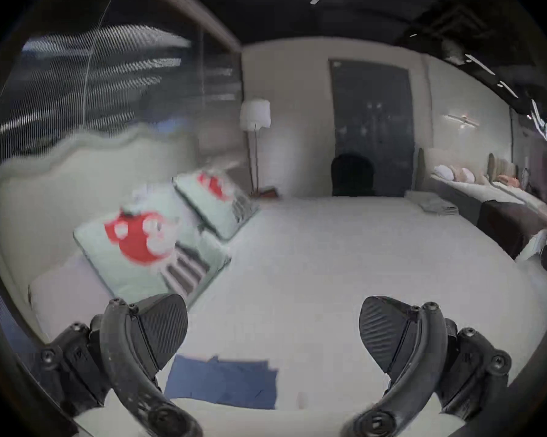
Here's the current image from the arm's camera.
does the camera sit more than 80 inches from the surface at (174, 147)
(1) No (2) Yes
(1)
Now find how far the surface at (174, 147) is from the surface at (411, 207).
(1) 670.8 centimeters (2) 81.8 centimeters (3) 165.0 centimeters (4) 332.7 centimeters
(3)
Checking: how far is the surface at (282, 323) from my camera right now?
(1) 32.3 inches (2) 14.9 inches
(2)
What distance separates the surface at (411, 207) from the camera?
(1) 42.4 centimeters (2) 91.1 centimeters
(2)
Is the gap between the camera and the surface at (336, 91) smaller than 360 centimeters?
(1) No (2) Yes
(2)
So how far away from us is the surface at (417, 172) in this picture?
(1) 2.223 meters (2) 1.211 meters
(1)
